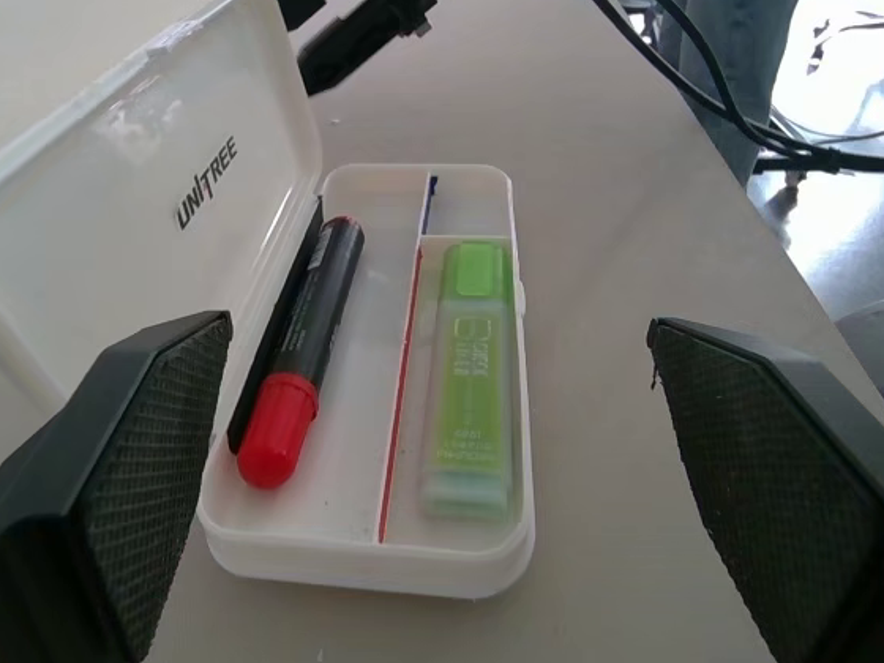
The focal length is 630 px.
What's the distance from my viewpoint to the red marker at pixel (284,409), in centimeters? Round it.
Roughly 17 cm.
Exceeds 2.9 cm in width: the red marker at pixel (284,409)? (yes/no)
No.
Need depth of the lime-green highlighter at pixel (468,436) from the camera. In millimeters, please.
Roughly 171 mm.
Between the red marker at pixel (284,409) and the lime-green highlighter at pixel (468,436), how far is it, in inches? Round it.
Roughly 2 in.
